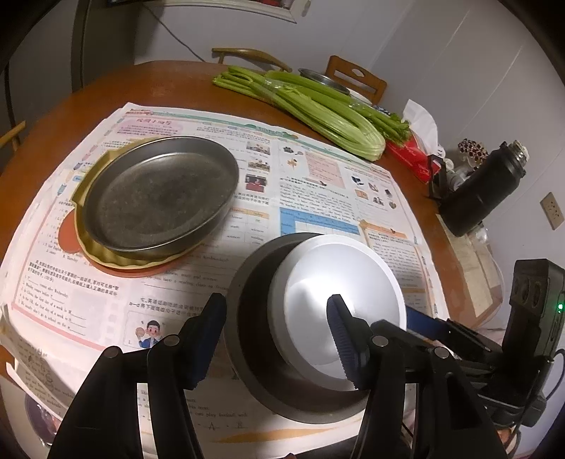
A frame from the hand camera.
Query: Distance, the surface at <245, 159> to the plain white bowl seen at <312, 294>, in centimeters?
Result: around 19.2cm
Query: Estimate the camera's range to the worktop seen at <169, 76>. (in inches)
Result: around 14.4in
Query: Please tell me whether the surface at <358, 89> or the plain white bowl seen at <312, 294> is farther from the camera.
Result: the surface at <358, 89>
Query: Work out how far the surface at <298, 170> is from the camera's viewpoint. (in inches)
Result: around 11.2in
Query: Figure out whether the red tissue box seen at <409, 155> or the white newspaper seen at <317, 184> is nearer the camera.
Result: the white newspaper
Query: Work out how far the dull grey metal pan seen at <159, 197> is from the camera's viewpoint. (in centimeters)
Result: around 16.4cm
